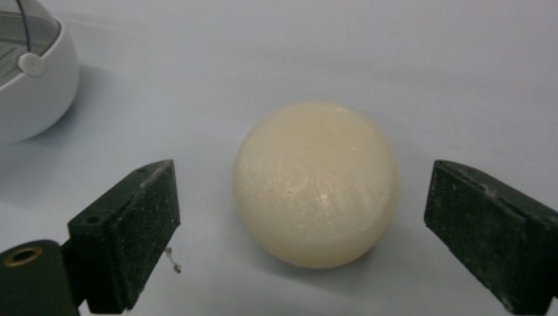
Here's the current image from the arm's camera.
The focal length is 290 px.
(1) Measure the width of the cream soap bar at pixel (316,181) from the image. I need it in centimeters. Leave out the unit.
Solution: 6.1
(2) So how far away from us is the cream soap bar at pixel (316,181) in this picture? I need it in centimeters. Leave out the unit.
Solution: 10.3
